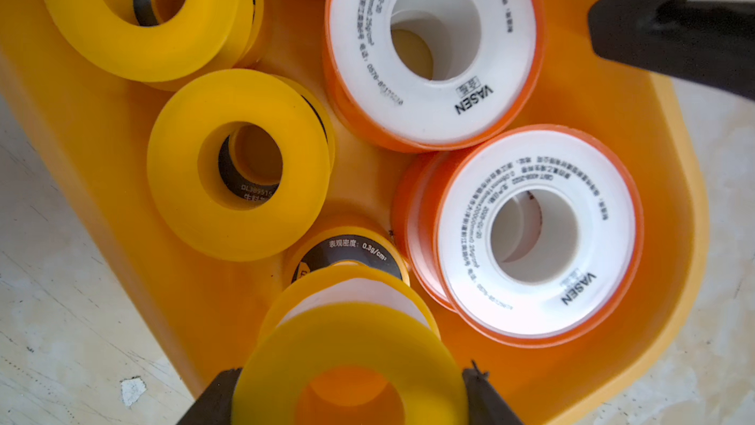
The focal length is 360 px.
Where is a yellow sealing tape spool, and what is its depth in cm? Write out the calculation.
Position in the image: (238, 229)
Endpoints: (215, 257), (261, 73)
Size in the image = sqrt((261 - 215)^2 + (257 - 73)^2) = 190 px
Physical size ≈ 5.7 cm
Depth = focal length * physical size / size in the image = 360 * 5.7 / 190 = 10.8 cm
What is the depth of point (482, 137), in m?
0.111
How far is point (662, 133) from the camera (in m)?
0.111
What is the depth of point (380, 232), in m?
0.156
